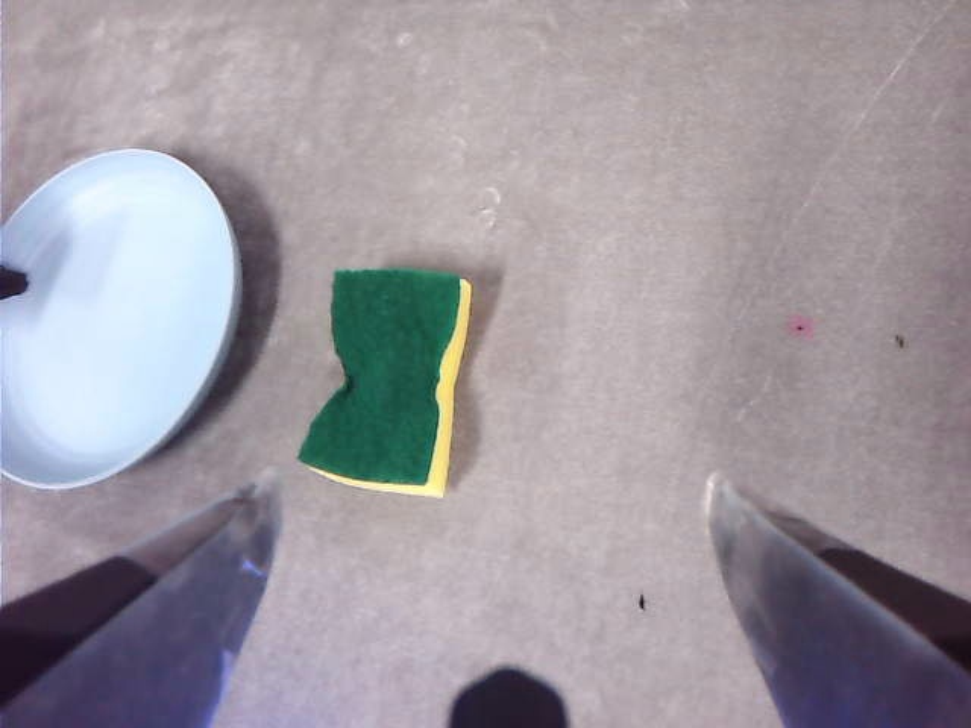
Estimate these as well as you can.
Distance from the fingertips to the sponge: 19.3 centimetres.
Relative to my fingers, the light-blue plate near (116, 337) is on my left.
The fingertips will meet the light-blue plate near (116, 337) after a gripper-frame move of 22.4 centimetres to the left, 6.0 centimetres down and 27.7 centimetres forward.
